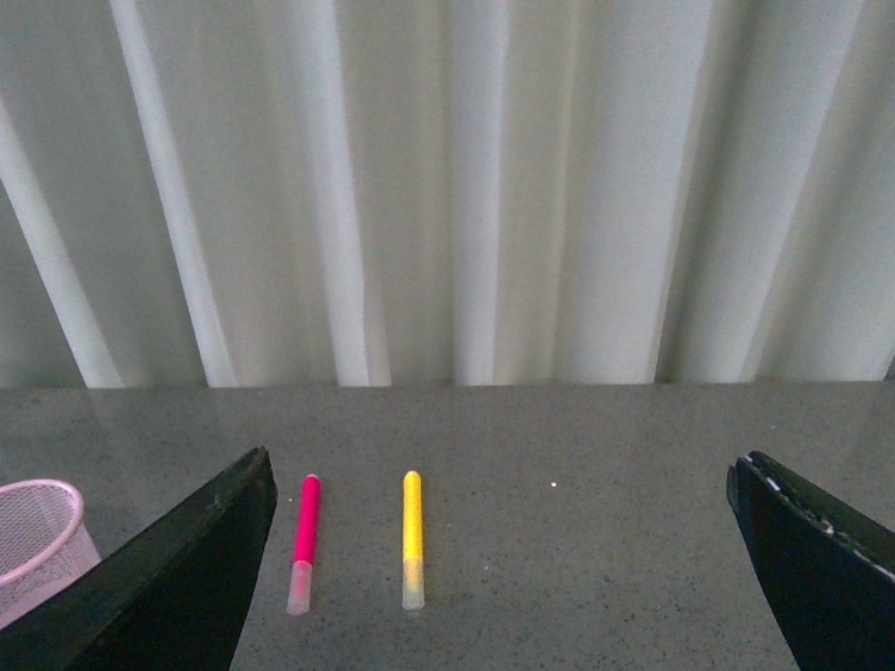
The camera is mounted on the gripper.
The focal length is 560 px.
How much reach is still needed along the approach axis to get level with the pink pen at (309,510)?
25.5 centimetres.
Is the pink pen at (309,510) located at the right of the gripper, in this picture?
No.
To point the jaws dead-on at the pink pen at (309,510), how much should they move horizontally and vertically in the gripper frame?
Left: 12.5 centimetres, then down: 28.5 centimetres.
